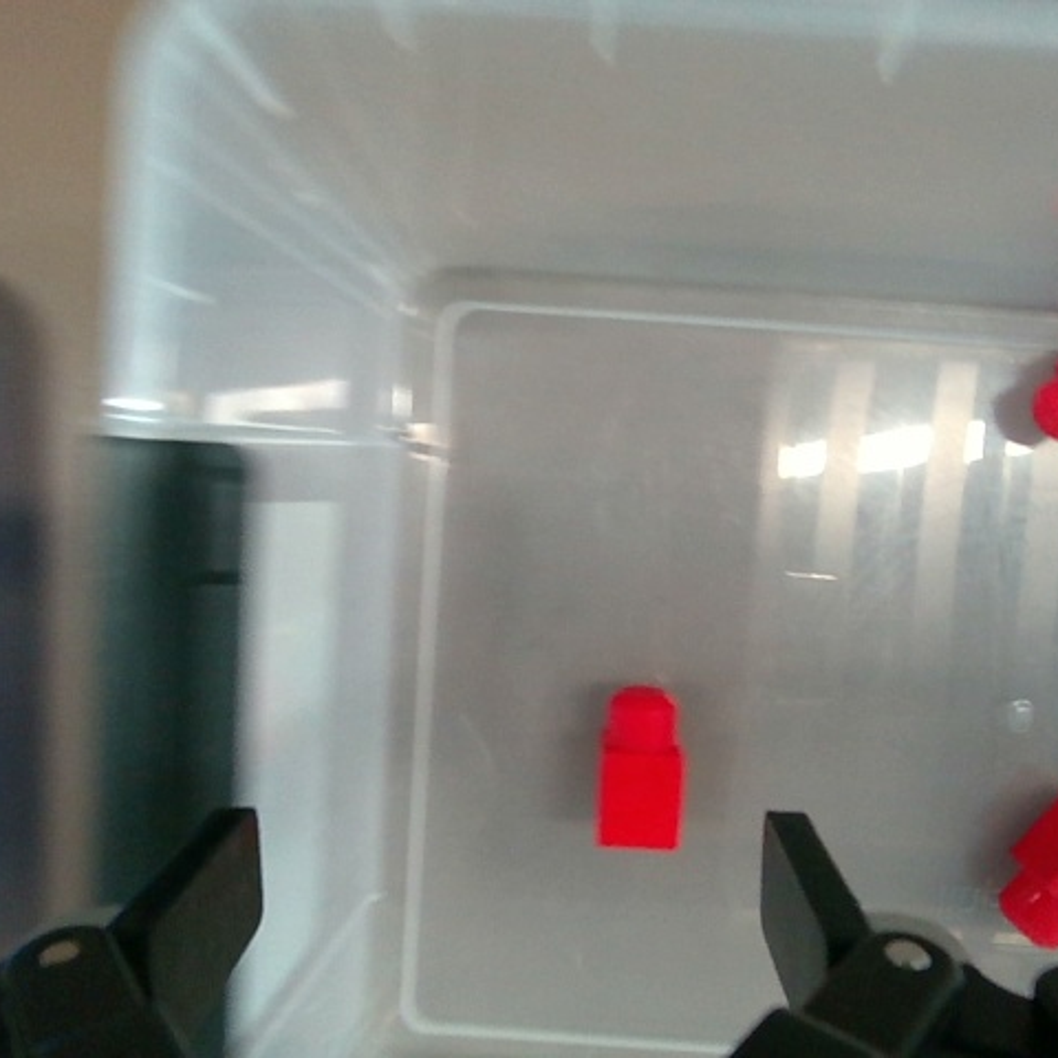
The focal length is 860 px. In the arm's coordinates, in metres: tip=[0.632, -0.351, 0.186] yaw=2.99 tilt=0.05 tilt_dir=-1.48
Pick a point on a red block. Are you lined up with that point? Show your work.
Red block: pixel (642, 761)
Where the gripper would land: (546, 673)
Gap right in the image ≈ 0.036 m
Gap up in the image ≈ -0.026 m
Image right, in the arm's axes = (cos(yaw), sin(yaw)) = (cos(2.99), sin(2.99)) = (-0.989, 0.151)
Image up, in the arm's axes = (-sin(yaw), cos(yaw)) = (-0.151, -0.989)
Move = gap right · image right + gap up · image up = 0.036 · (-0.989, 0.151) + (-0.026) · (-0.151, -0.989) = (-0.032, 0.031) m
New position = tip + move = (0.632, -0.351) + (-0.032, 0.031) = (0.600, -0.320) m
Distance to move = √((-0.032)² + 0.031²) = 0.045 m
Lined up (within 0.02 m)? 0.045 ≥ 0.02, so no
